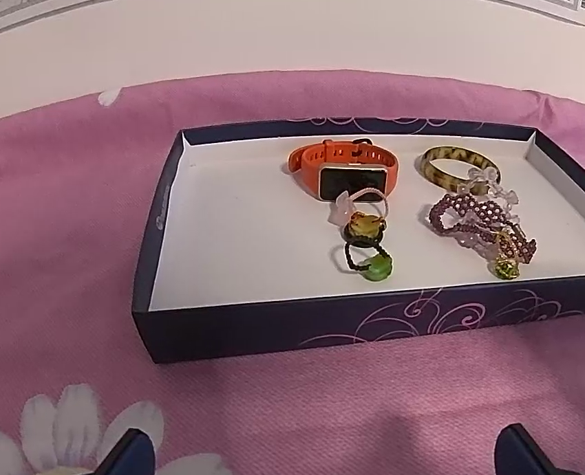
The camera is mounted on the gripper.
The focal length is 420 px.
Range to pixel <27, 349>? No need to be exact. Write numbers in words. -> eighteen centimetres
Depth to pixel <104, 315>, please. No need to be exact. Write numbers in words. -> twenty centimetres
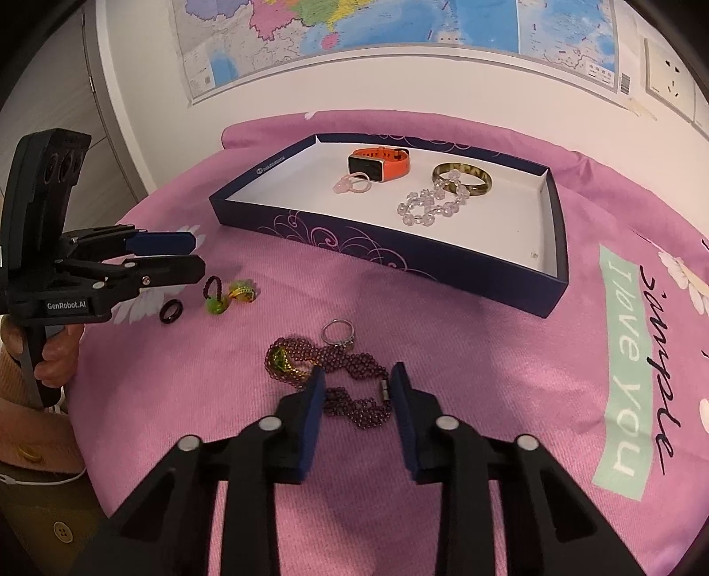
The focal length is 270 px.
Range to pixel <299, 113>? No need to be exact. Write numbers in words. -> forty centimetres
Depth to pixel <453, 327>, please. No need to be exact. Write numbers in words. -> fourteen centimetres
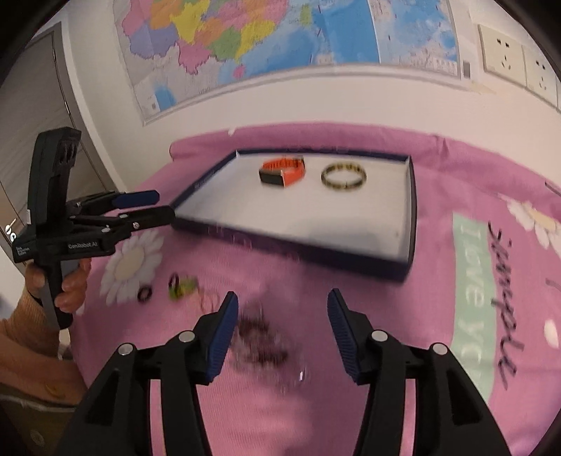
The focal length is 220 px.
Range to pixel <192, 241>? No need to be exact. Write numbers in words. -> twenty-five centimetres
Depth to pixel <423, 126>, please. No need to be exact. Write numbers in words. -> twenty-six centimetres
